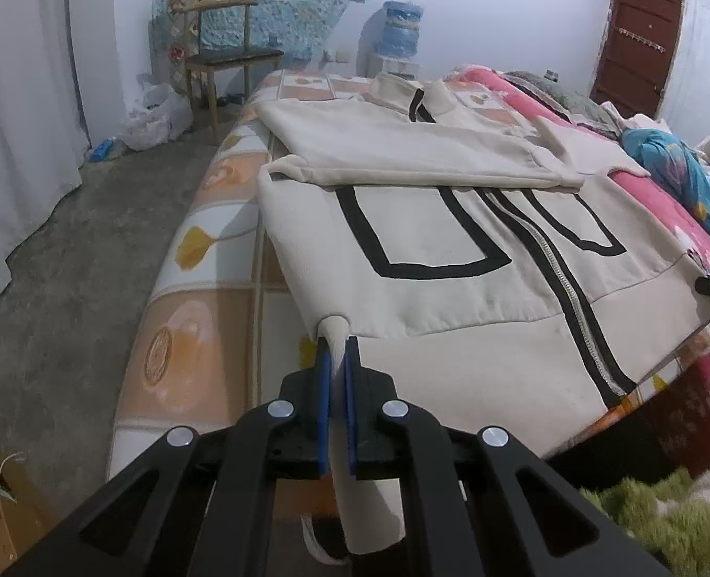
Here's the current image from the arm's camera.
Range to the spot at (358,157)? 30 cm.
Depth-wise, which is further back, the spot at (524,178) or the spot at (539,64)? The spot at (539,64).
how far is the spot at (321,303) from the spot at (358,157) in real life 19 cm.
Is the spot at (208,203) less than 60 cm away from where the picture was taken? Yes.
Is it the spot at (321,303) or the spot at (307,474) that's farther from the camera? The spot at (321,303).
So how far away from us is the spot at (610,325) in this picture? 22 cm.
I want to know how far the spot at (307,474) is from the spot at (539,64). 298 cm.
